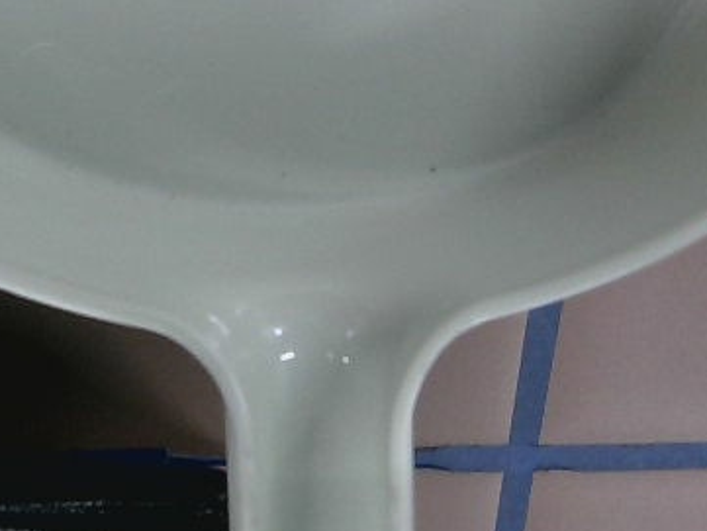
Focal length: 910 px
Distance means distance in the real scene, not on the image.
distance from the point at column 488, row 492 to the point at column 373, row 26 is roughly 0.162 meters
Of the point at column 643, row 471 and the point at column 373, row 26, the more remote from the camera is the point at column 643, row 471.
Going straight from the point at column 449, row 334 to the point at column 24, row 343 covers 0.153 meters.
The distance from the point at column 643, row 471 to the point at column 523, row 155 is 0.148 meters.
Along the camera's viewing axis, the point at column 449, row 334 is 0.151 meters out.
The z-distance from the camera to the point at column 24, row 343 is 0.256 meters.
